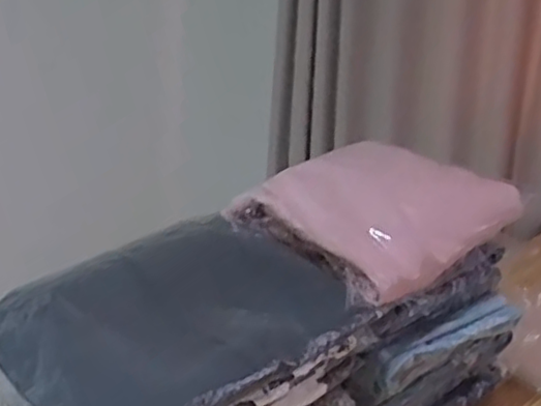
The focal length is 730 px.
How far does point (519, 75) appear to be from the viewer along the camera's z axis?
1.52 metres

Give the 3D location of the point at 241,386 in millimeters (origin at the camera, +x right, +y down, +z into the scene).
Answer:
(-21, 134, 531)

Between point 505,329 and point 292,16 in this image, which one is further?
point 292,16

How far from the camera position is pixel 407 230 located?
69.6 cm

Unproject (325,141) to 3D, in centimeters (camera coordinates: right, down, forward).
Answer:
(14.4, -16.2, 190.9)

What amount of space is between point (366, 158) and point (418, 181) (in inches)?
2.45

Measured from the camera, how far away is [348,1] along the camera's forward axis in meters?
1.77

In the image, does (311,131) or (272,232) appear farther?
(311,131)

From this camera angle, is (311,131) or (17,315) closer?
(17,315)

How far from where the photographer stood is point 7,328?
0.56 m

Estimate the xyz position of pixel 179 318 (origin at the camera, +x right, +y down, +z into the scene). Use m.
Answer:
(-0.075, 0.096, 0.601)

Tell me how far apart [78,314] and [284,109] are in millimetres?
1408

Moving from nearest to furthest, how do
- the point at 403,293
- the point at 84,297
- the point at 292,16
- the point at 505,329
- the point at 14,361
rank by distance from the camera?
the point at 14,361 < the point at 84,297 < the point at 403,293 < the point at 505,329 < the point at 292,16

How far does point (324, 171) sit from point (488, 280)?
21.1cm

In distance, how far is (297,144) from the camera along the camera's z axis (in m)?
1.96

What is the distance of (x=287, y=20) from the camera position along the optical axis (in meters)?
1.86

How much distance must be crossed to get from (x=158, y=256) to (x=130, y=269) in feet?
0.09

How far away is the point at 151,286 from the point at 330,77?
1302 millimetres

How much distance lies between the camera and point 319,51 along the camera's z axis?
183.2cm

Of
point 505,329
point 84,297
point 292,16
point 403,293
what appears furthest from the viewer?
point 292,16

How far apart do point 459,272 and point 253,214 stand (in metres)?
0.22

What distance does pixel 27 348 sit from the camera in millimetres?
549

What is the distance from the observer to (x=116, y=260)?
0.64m
